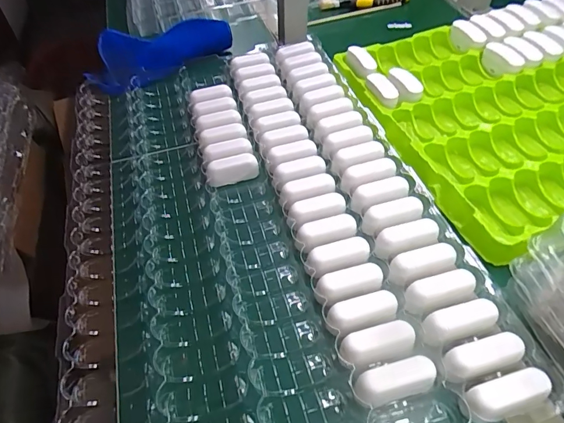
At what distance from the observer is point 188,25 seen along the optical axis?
67.9 centimetres

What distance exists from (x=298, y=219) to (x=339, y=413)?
0.185 metres

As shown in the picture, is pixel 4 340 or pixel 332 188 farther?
pixel 4 340

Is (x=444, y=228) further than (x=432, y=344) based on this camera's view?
Yes

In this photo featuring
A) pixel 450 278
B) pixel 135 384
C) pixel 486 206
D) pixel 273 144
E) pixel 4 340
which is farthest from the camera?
pixel 4 340

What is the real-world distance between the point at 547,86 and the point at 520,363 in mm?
430

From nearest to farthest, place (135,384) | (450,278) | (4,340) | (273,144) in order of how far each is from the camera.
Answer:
(135,384) → (450,278) → (273,144) → (4,340)

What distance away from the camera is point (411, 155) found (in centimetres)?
48.4

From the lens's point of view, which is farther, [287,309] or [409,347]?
[287,309]

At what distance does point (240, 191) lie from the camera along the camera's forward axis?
0.478m

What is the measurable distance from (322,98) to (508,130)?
232 mm

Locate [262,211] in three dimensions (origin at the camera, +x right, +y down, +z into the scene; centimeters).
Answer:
(-2.3, 0.0, 45.6)

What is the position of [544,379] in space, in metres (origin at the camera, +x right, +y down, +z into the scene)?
(0.194, 0.125, 0.310)

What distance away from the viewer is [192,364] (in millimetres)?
348

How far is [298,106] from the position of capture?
1.828ft

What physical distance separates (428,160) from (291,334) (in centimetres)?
25.9

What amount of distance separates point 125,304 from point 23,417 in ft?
2.287

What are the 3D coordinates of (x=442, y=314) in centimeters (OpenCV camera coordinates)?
(13.7, 8.8, 34.9)

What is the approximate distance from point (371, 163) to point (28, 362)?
0.936 m

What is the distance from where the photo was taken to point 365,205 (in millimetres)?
431

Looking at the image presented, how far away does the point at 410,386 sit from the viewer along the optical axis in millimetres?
317

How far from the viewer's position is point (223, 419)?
317 mm

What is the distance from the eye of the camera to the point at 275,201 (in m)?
0.457
